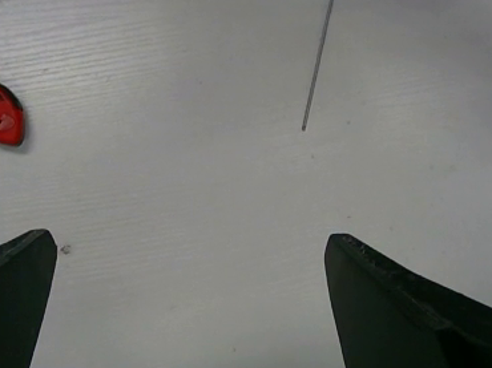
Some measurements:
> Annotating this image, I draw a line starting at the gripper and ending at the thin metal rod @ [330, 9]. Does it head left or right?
right
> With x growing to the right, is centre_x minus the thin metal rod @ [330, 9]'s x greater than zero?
no
